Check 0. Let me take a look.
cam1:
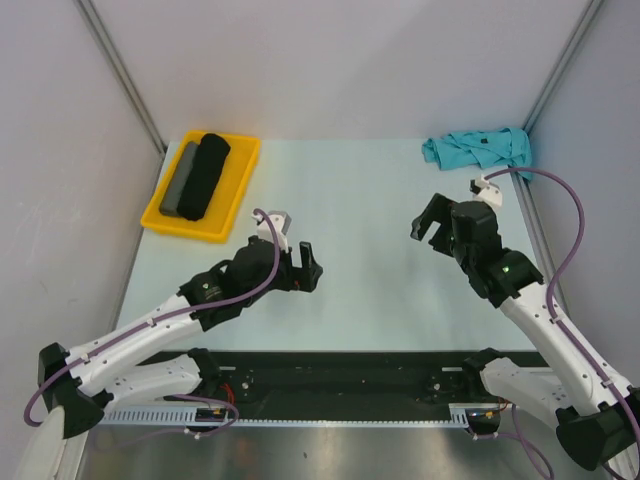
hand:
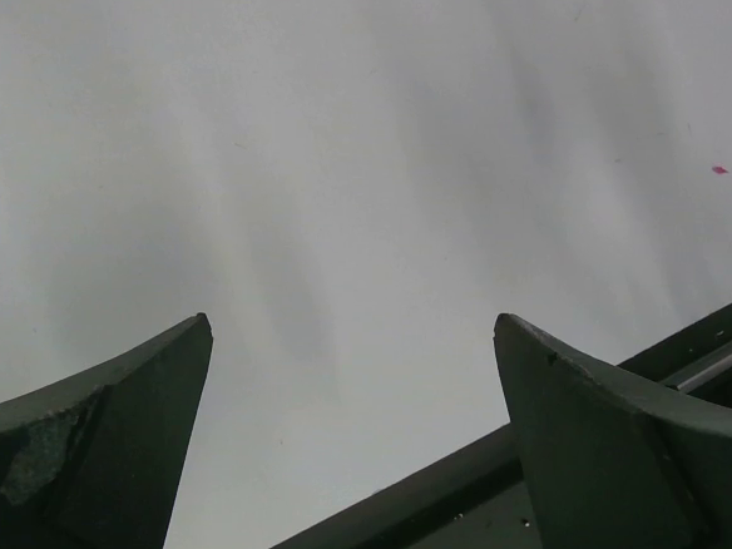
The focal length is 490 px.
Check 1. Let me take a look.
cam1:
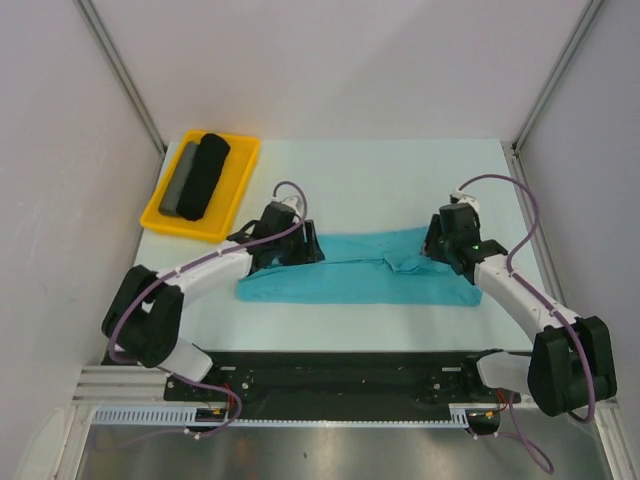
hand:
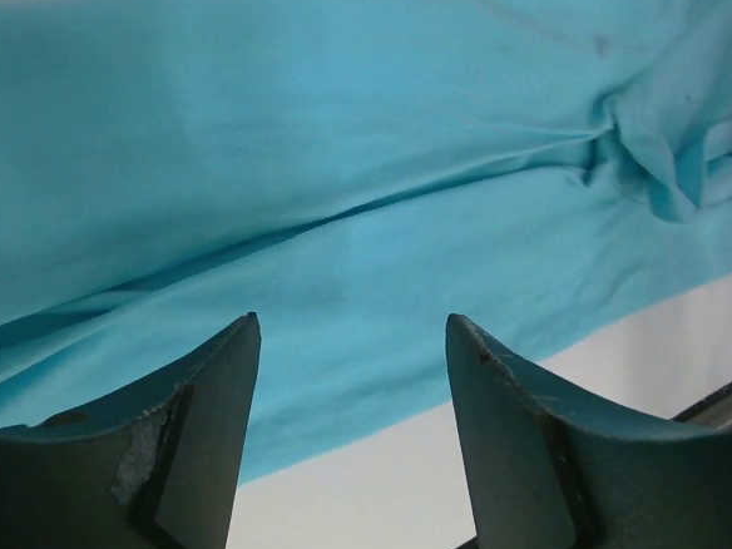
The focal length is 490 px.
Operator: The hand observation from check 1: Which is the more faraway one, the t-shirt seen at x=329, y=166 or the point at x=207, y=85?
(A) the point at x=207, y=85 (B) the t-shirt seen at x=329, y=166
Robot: (B)
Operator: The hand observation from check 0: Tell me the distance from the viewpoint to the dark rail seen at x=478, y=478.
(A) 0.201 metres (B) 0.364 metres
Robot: (B)
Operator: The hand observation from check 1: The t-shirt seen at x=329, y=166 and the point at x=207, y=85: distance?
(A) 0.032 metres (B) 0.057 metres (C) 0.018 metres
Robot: (B)
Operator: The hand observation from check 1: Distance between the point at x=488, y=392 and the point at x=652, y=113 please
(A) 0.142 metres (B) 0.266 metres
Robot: (B)
